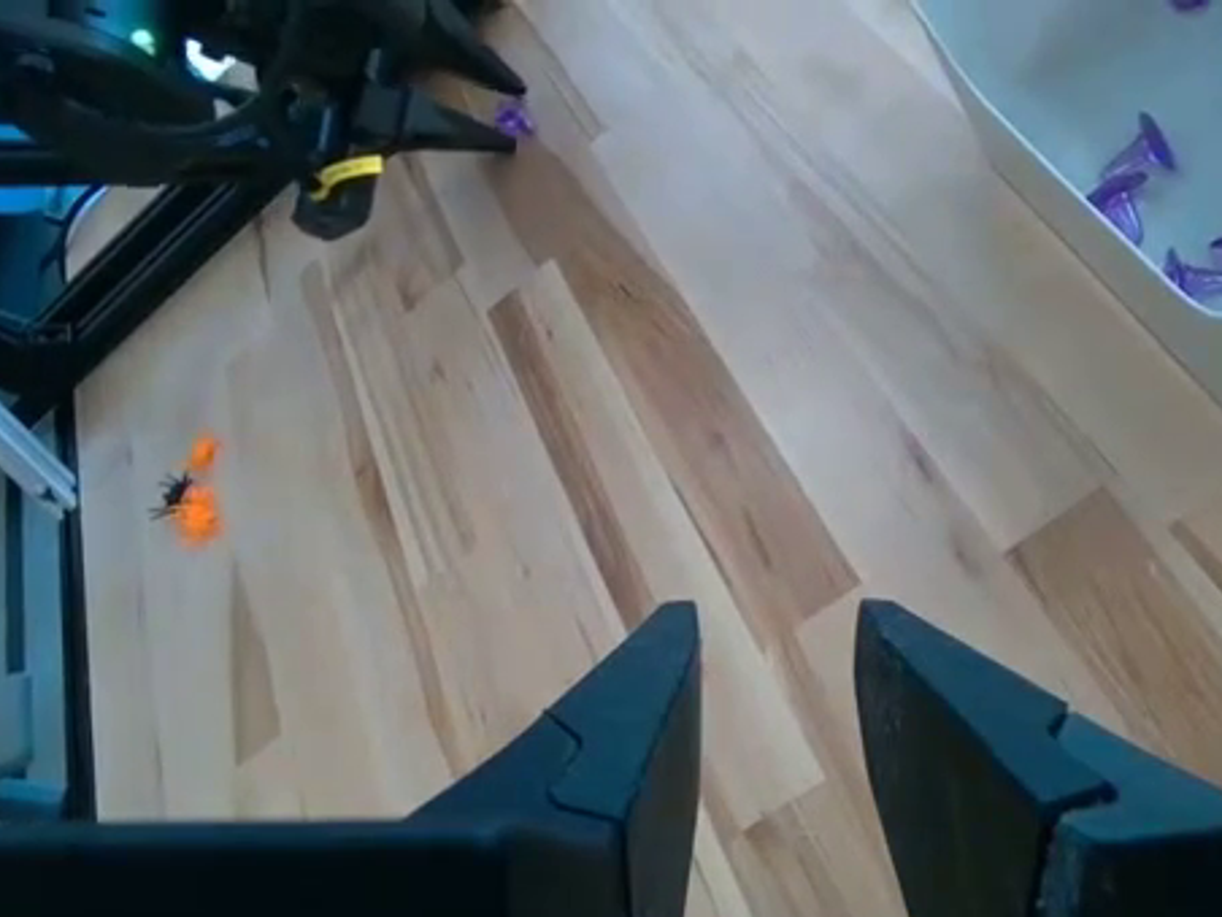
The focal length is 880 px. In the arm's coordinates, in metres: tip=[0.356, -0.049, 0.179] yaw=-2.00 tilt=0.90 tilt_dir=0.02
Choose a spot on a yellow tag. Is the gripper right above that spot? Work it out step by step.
Yellow tag: at (355, 166)
Spot straight below the gripper: (1045, 781)
Offset right in the image: about -0.243 m
Offset up in the image: about 0.269 m
Image right, in the arm's axes = (cos(yaw), sin(yaw)) = (cos(-2.00), sin(-2.00)) = (-0.416, -0.909)
Image up, in the arm's axes = (-sin(yaw), cos(yaw)) = (0.909, -0.416)
Move = offset right * image right + offset up * image up = -0.243 * (-0.416, -0.909) + 0.269 * (0.909, -0.416) = (0.346, 0.109) m
Target = tip + move = (0.356, -0.049) + (0.346, 0.109) = (0.702, 0.060) m
Distance to move = sqrt(0.346^2 + 0.109^2) = 0.363 m
Lined up (within 0.02 m)? 0.363 >= 0.02, so no
